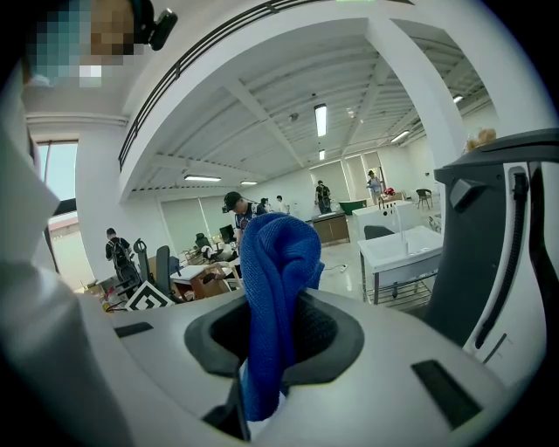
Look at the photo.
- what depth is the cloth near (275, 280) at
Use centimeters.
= 8.3
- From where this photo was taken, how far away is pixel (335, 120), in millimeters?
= 2474
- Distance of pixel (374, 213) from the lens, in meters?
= 2.605
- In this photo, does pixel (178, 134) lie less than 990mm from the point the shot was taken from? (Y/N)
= N
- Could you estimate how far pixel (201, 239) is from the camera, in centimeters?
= 400.1
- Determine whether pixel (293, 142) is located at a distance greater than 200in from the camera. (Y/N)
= N
